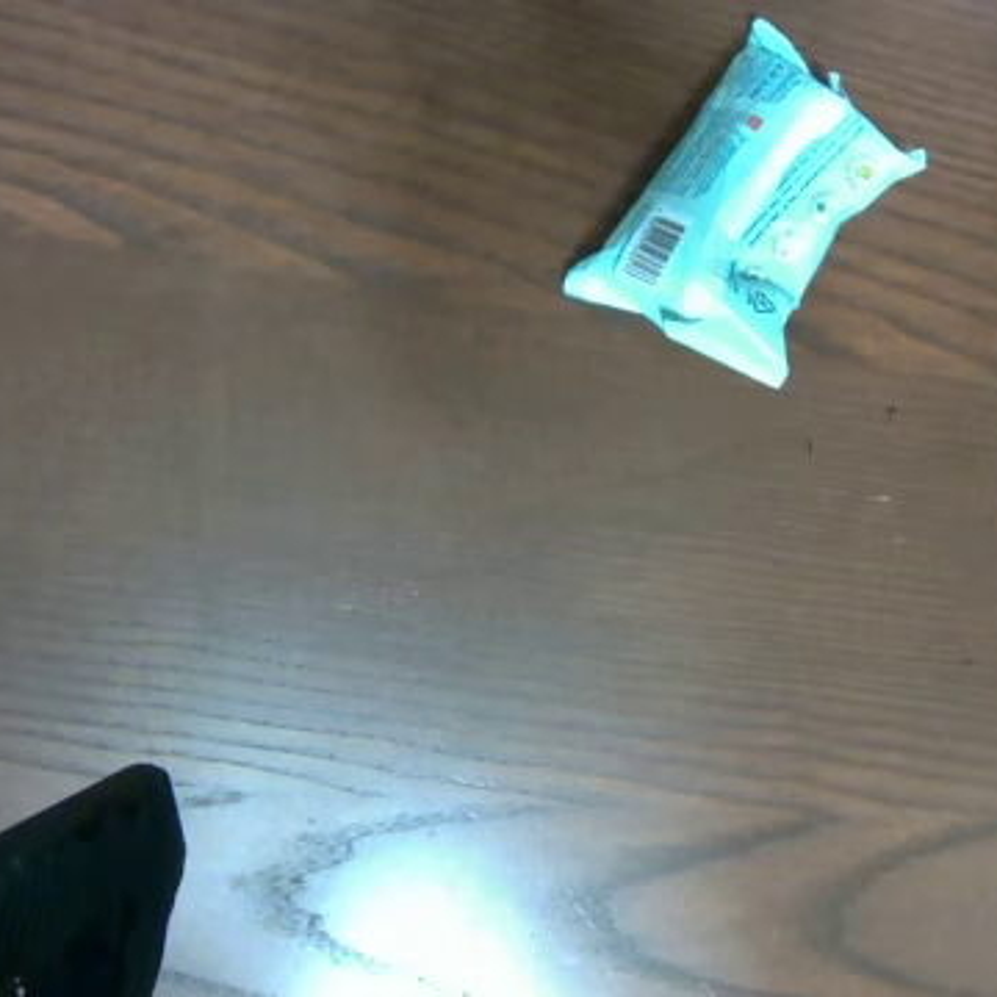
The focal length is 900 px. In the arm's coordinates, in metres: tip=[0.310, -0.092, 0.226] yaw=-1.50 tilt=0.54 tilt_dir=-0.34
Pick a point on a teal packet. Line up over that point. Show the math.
Teal packet: at (782, 164)
Spot straight below the gripper: (446, 612)
Error right in the image ≈ 0.112 m
Error up in the image ≈ 0.162 m
Image right, in the arm's axes = (cos(yaw), sin(yaw)) = (cos(-1.50), sin(-1.50)) = (0.071, -0.997)
Image up, in the arm's axes = (-sin(yaw), cos(yaw)) = (0.997, 0.071)
Move = error right * image right + error up * image up = 0.112 * (0.071, -0.997) + 0.162 * (0.997, 0.071) = (0.169, -0.100) m
Goal = tip + move = (0.310, -0.092) + (0.169, -0.100) = (0.479, -0.192) m
Distance to move = sqrt(0.169^2 + (-0.100)^2) = 0.196 m
Lined up before moving (within 0.02 m)? 0.196 >= 0.02, so no
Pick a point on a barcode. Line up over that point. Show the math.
Barcode: at (654, 247)
Spot straight below the gripper: (446, 612)
Error right in the image ≈ 0.066 m
Error up in the image ≈ 0.128 m
Image right, in the arm's axes = (cos(yaw), sin(yaw)) = (cos(-1.50), sin(-1.50)) = (0.071, -0.997)
Image up, in the arm's axes = (-sin(yaw), cos(yaw)) = (0.997, 0.071)
Move = error right * image right + error up * image up = 0.066 * (0.071, -0.997) + 0.128 * (0.997, 0.071) = (0.132, -0.057) m
Goal = tip + move = (0.310, -0.092) + (0.132, -0.057) = (0.442, -0.149) m
Distance to move = sqrt(0.132^2 + (-0.057)^2) = 0.144 m
Lined up before moving (within 0.02 m)? 0.144 >= 0.02, so no
